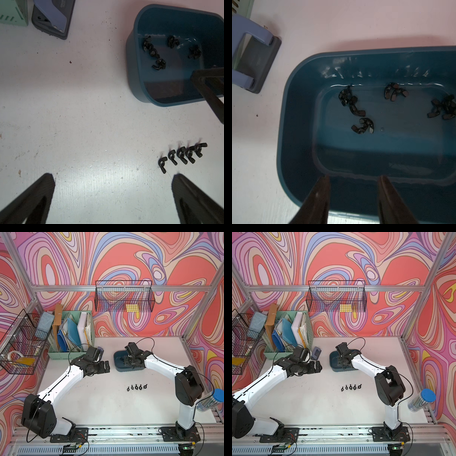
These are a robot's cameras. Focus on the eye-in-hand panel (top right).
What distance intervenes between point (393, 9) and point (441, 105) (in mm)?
177

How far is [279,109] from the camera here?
0.783 ft

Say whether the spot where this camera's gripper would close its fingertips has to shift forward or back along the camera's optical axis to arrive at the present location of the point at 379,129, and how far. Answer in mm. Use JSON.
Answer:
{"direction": "forward", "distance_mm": 97}

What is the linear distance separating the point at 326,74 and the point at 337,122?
73 millimetres

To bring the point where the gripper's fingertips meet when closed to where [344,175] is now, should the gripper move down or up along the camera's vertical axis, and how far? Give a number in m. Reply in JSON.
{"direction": "down", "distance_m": 0.040}

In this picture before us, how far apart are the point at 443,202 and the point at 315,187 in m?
0.158

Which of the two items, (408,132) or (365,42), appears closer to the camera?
(408,132)

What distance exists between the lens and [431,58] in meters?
0.139

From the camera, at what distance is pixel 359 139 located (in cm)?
19.7

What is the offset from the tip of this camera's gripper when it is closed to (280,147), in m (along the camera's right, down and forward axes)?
(-0.087, -0.009, 0.068)

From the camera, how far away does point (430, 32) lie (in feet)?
0.638

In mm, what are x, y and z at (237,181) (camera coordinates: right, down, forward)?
(-185, 113, 238)

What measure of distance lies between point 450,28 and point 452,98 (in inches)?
4.35

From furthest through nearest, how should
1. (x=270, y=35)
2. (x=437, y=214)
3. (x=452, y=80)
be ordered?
(x=270, y=35) → (x=452, y=80) → (x=437, y=214)

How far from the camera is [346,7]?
9.32 inches

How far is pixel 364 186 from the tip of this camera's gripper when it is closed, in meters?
0.098

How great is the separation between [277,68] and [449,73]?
28.5 cm

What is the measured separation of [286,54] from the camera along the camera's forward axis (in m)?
0.252

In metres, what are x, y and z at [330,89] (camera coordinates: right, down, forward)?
(-0.021, -0.037, 0.218)

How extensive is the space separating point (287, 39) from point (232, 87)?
141 mm

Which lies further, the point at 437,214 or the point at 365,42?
the point at 365,42

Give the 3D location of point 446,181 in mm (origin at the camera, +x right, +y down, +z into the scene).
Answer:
(143, 90, 161)

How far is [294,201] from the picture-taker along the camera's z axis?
143 mm

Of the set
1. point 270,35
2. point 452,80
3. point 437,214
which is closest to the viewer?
point 437,214

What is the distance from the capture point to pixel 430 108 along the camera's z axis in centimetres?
17.6

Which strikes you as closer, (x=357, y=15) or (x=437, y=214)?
(x=437, y=214)

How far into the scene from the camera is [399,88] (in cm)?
19.0
